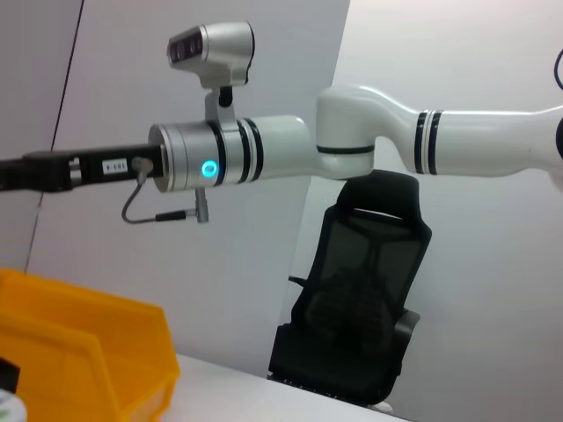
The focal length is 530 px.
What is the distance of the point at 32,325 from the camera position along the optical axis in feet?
1.42

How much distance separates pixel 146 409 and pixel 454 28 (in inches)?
92.16

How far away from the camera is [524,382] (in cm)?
245.0

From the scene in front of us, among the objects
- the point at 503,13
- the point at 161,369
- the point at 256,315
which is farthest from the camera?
the point at 503,13

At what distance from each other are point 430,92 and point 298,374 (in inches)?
53.87

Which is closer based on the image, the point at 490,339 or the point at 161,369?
the point at 161,369

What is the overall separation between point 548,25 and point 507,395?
1.66 meters

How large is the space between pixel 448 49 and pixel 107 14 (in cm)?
192.8

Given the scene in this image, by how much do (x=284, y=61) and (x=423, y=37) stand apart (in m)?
1.81

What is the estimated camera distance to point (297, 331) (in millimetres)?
2393

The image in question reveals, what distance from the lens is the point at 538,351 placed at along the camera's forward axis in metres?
2.44

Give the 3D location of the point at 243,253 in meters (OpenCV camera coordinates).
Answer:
(-0.049, 0.062, 0.826)

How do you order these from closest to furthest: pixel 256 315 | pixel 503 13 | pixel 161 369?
pixel 161 369 < pixel 256 315 < pixel 503 13

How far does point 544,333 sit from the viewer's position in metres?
2.44

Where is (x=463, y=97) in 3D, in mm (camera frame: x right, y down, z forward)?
(838, -520, 2406)

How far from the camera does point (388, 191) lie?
2.34 m

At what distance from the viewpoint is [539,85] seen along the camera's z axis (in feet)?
7.80

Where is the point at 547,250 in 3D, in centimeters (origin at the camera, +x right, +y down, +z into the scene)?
(121.9, 16.4, 242.1)

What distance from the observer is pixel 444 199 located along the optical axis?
2.44m

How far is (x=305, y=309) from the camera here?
7.852 ft

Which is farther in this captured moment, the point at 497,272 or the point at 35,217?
the point at 497,272

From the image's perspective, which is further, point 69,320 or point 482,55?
point 482,55

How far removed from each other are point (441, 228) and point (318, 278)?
0.61 m
